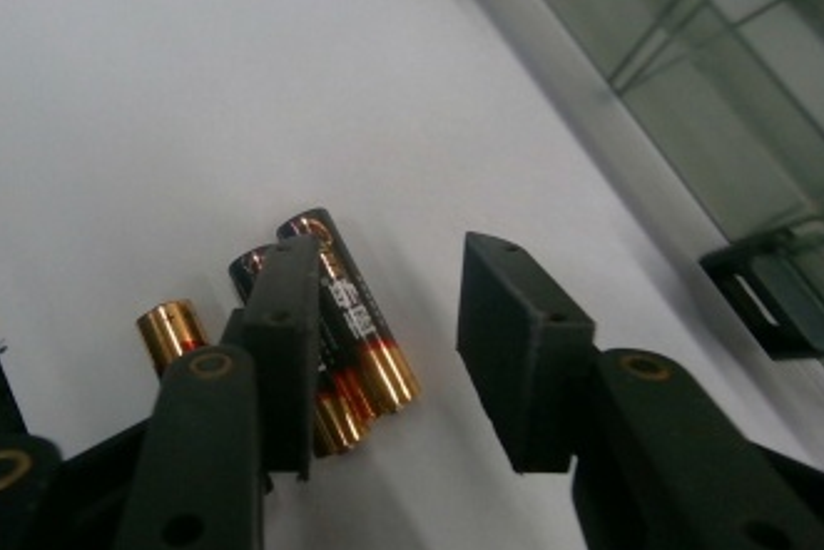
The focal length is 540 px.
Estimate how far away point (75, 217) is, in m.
0.146
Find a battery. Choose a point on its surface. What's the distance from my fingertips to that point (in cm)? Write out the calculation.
Where the fingertips would meet: at (382, 287), depth ≈ 11.2 cm
Battery: at (349, 312), depth ≈ 12.1 cm
Forward = object depth - fingertip depth = 12.1 - 11.2 = 0.9 cm
Right of the fingertips ≈ -0.7 cm
Down from the fingertips ≈ 0.6 cm
Straight-line distance = sqrt(forward^2 + right^2 + down^2) = sqrt(0.9^2 + (-0.7)^2 + 0.6^2) = 1.3 cm
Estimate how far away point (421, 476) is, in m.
0.128
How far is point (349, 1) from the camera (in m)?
0.151
